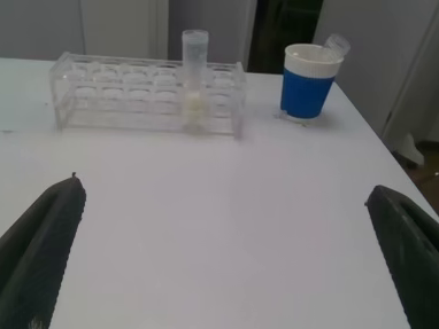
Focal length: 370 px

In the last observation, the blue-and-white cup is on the right.
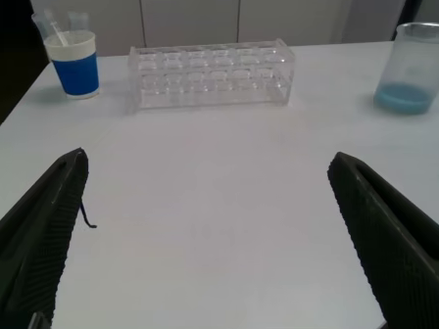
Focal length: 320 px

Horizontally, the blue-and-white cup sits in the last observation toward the left.
